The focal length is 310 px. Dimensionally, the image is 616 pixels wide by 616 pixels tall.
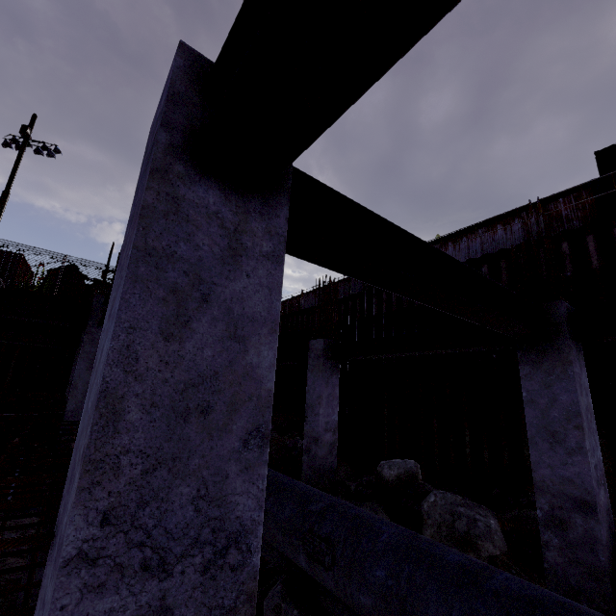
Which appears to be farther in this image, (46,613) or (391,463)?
(391,463)

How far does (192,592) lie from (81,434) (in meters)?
0.66

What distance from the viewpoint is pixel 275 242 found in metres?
1.42

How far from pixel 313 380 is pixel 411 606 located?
6.03 meters

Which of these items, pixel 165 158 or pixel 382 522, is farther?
pixel 382 522

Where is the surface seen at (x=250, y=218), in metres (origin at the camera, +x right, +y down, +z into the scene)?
(-0.25, -0.39, 1.36)

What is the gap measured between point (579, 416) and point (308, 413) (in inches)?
215

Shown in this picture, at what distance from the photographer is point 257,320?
50.6 inches

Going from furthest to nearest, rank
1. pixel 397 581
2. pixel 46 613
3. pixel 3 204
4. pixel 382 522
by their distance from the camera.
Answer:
pixel 3 204, pixel 382 522, pixel 397 581, pixel 46 613

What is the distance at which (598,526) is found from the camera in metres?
3.47

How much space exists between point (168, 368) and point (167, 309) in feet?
0.67

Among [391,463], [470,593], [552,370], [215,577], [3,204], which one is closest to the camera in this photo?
[215,577]

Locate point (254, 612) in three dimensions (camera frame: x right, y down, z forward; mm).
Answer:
(-186, 1060, 1071)

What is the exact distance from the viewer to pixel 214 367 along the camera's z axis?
1141mm

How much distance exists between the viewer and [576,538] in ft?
11.8

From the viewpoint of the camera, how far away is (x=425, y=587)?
2006 millimetres

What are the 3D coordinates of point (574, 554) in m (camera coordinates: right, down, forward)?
(3.09, 2.87, 3.58)

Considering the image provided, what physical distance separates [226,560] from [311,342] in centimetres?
738

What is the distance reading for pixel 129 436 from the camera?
94 cm

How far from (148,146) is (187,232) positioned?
68 cm

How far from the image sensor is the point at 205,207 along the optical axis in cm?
124

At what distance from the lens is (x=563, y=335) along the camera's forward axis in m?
4.07

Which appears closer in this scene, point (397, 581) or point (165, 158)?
point (165, 158)
